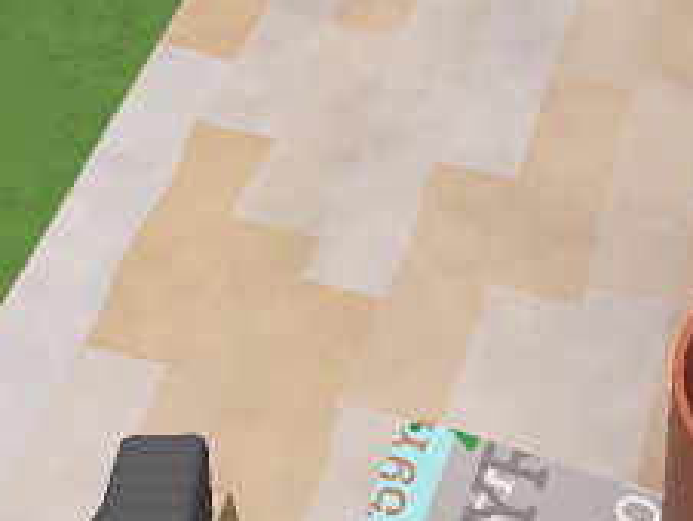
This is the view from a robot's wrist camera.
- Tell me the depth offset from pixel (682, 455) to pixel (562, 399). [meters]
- About 0.113 meters.
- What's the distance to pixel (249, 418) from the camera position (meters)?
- About 0.501 meters.
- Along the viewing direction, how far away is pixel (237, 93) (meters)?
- About 0.605 meters.
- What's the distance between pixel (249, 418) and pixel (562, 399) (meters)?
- About 0.121 meters.
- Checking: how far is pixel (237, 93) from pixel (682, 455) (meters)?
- About 0.298 meters.
